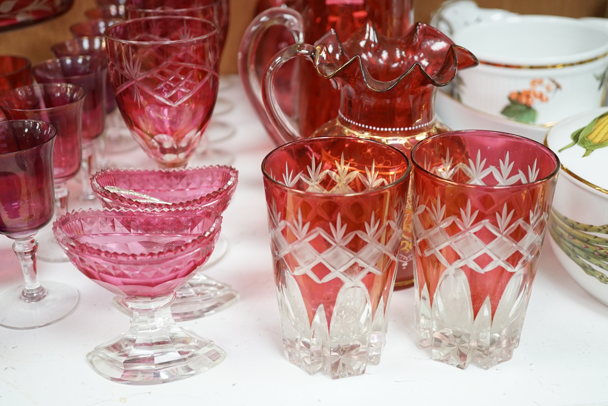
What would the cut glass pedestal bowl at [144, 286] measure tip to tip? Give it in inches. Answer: around 3.5 in
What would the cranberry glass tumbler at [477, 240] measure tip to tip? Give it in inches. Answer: around 4.7 in
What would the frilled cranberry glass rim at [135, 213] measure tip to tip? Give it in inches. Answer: around 3.2 in
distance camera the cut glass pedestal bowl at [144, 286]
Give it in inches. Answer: around 17.9 in
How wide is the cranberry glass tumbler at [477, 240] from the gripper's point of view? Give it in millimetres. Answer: around 64 mm
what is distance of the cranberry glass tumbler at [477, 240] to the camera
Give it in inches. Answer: around 17.8 in
